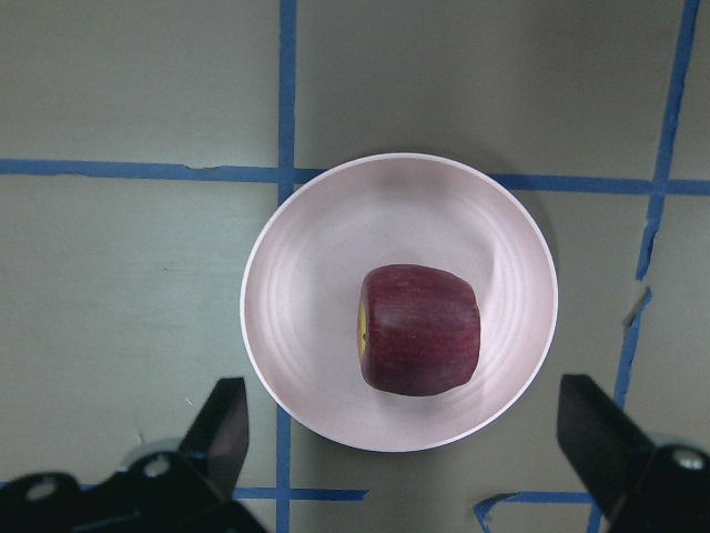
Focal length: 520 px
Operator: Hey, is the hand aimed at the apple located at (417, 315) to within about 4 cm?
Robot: Yes
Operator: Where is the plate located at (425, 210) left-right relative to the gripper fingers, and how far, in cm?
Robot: I'd say 2.3 cm to the right.
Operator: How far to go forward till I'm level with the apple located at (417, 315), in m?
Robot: About 0.113 m, forward only.
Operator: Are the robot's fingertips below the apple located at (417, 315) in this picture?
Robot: Yes.
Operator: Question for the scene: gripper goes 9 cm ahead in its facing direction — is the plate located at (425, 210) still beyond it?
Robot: Yes
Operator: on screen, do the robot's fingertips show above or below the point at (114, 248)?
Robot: In the picture, the robot's fingertips are below the point at (114, 248).
